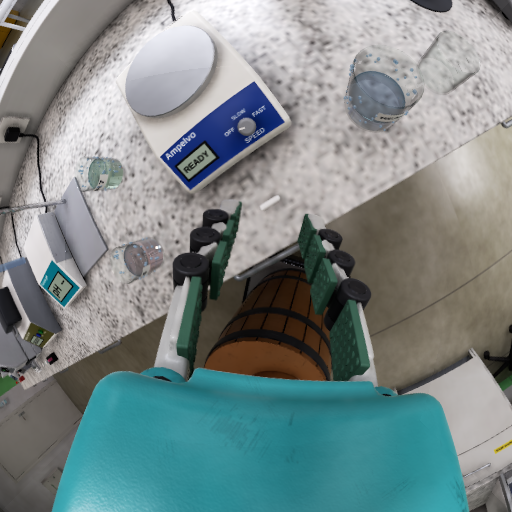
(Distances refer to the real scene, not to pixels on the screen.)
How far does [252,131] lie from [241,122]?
15mm

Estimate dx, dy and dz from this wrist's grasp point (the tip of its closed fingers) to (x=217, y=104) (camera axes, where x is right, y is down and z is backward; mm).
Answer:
(-52, -155, -83)

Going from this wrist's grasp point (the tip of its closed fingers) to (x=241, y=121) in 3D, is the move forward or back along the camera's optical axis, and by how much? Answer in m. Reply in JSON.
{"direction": "forward", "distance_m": 0.079}

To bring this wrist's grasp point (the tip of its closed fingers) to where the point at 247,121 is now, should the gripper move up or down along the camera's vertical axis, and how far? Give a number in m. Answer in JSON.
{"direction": "up", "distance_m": 0.127}

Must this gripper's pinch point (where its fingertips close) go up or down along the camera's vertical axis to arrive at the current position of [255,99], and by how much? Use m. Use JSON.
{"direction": "up", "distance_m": 0.159}

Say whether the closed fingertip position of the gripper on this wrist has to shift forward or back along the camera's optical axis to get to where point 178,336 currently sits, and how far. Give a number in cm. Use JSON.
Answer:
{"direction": "back", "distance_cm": 8.4}

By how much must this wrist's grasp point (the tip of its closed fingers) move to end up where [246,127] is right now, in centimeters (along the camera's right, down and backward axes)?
(-1.9, -12.2, -8.2)

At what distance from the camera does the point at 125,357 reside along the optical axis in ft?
6.198

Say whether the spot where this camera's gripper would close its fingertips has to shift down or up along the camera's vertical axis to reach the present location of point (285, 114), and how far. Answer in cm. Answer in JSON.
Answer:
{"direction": "up", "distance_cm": 14.7}

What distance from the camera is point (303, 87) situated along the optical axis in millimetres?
254

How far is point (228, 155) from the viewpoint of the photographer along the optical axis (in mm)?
269

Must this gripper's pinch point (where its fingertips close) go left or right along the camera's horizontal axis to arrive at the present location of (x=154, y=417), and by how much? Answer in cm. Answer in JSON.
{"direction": "left", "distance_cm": 2.7}

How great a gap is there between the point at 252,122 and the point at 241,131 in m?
0.015

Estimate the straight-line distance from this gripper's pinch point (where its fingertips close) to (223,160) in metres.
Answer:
0.167

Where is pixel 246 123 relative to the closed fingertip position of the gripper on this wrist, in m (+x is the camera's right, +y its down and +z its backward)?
(-0.019, -0.126, -0.079)

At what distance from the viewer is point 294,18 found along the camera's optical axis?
22.3cm

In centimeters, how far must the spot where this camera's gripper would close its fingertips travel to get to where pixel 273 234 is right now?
16.8

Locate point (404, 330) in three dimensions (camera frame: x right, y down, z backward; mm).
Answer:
(857, 430, -1176)

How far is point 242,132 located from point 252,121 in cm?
1.6

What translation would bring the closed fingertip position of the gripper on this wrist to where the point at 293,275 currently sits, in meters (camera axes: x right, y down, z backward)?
(0.144, 0.093, -0.832)
